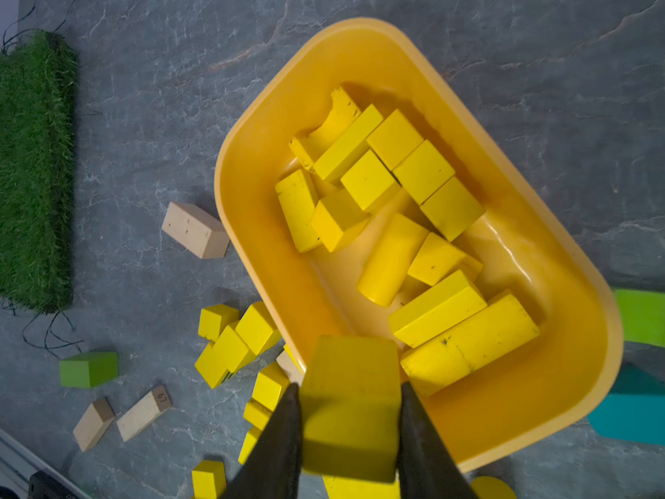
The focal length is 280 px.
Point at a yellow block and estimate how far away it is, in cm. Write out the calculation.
Position in the image: (350, 428)
Endpoints: (300, 406), (399, 411)
Size in pixels = sqrt((399 - 300)**2 + (411 - 406)**2) = 99 px
True size ~ 2.8 cm
Distance from the camera = focal length * true size / size in pixels = 280 * 2.8 / 99 = 7.9 cm
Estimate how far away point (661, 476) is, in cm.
17.1
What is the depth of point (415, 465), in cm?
6.8
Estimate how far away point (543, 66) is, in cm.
19.1
